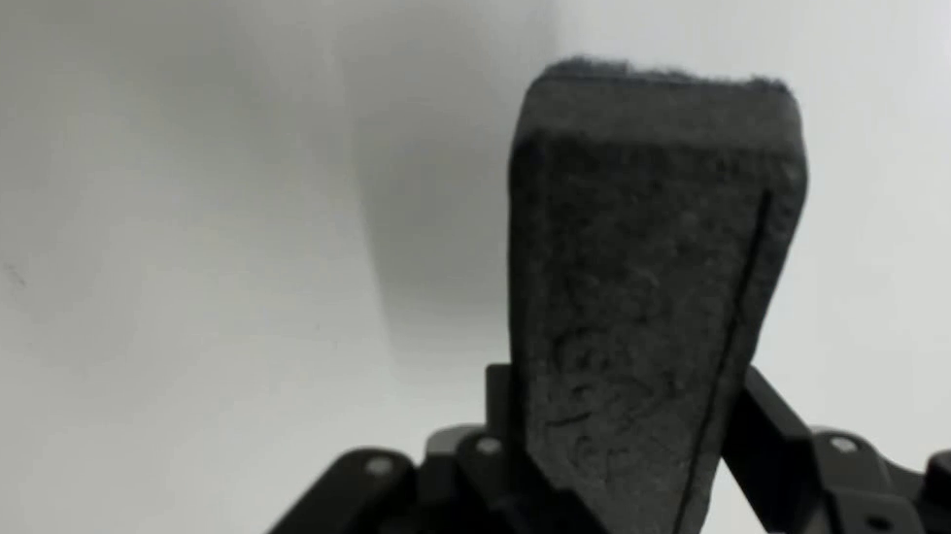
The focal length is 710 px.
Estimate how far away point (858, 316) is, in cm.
26.6
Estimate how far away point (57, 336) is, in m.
0.309
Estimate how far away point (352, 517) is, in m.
0.103
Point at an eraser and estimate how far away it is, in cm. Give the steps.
Pixel: (653, 270)
Endpoints: (509, 298), (761, 327)
Size in pixels = √((761 - 509)² + (327 - 298)²) = 254 px
Physical size ≈ 4.8 cm
Distance = focal length · physical size / size in pixels = 710 · 4.8 / 254 = 13.4 cm
